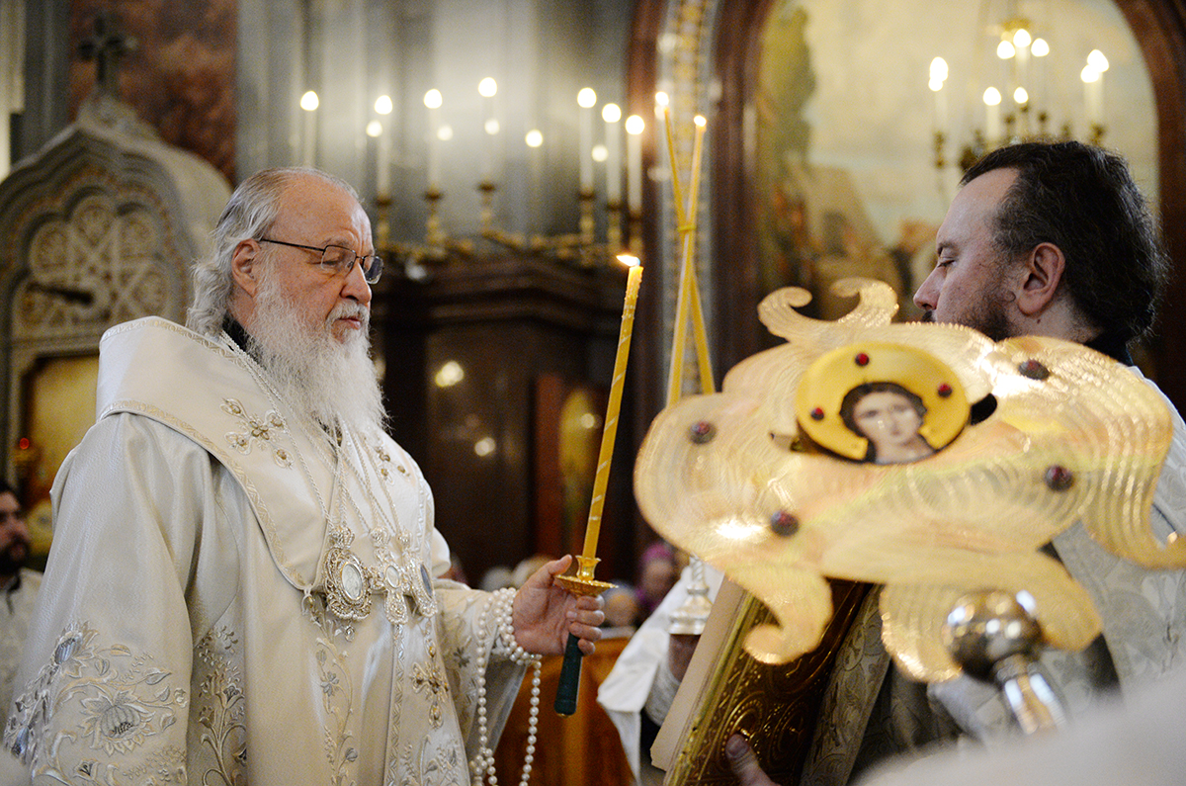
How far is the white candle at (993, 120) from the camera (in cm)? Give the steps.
Endpoints: (992, 86), (992, 148)
Actual span ≈ 39.0 cm
Span in pixels = 148 − 86 = 62 px
Focal length ≈ 1070 px
Depth = focal length × actual span ÷ span in pixels = 1070 × 39.0 ÷ 62 = 673.1 cm
